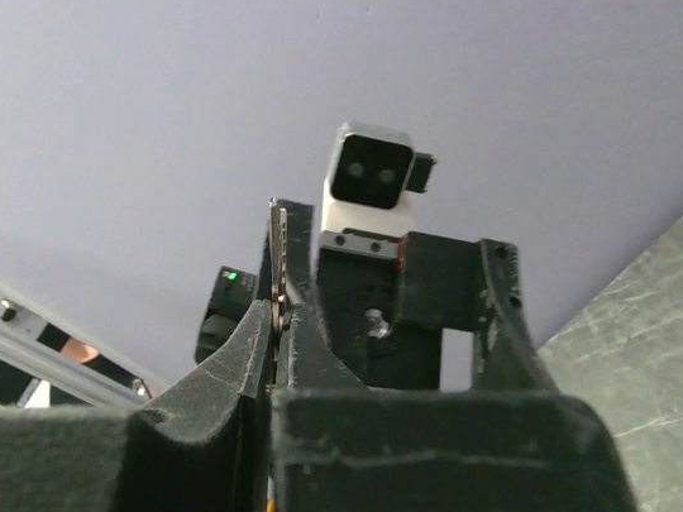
The depth at pixel (526, 48) is 0.579 m.
Pixel (640, 287) is at a depth of 0.628 m.
The picture puts pixel (557, 134) at a depth of 0.619 m.
Of pixel (53, 123) and pixel (258, 291), the one with the larger depth is pixel (53, 123).
From where the picture was taken, pixel (476, 37) is about 0.574 m away.
The distance separating pixel (53, 123) and pixel (237, 194) is roughly 0.243 m.
The estimated depth of pixel (237, 194) from the camera is 0.671 m.
